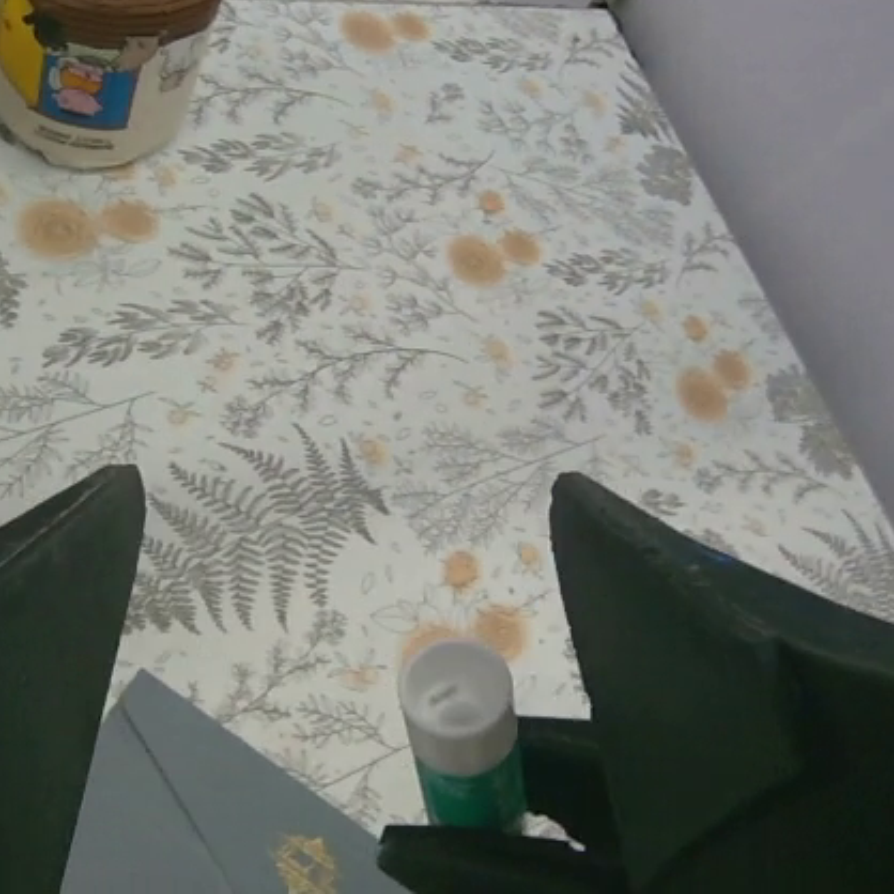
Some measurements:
Q1. Relative to the gripper, how far over to the left or right is the dark envelope seen at <189, 813>?
A1. Roughly 69 mm left for the dark envelope seen at <189, 813>.

Q2. What left-right shift would put the TCP in line with the glue stick?
A2. It's 19 mm right.

Q3. From the fingertips, how far forward (along the gripper axis) is the dark envelope seen at <189, 813>?
A3. That'd be 7 mm.

